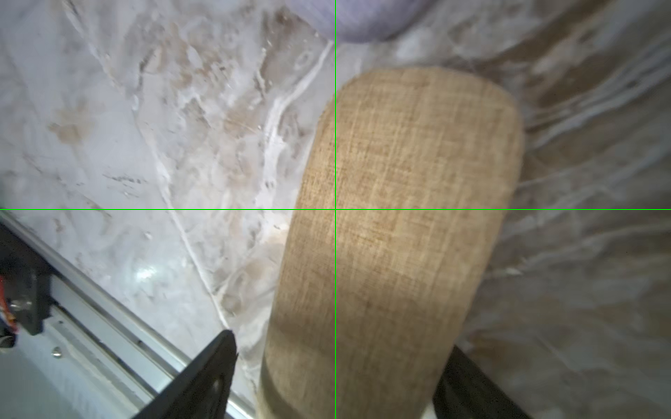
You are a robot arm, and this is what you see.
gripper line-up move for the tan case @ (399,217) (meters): 0.019 right, 0.056 up
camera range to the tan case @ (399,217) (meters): 0.066
